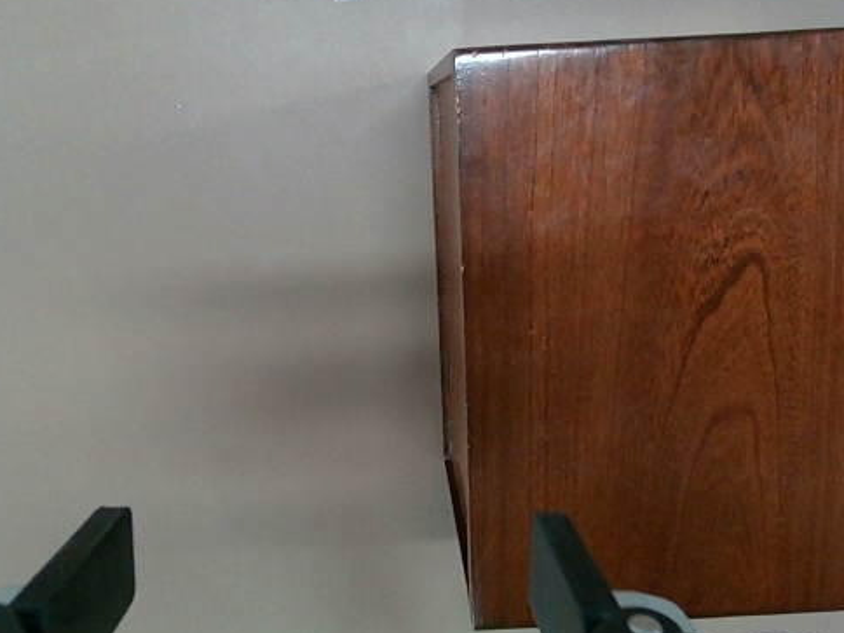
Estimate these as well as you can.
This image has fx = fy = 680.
> Depth to the box at (684, 318), please. (in inches)
~14.4 in
> Figure out if the end effector must move up or down in its own image frame to point at the box at (684, 318).
up
> Could you tell me how far to the left or right the box at (684, 318) is from the fingers? (in inches)
7.0 in to the right
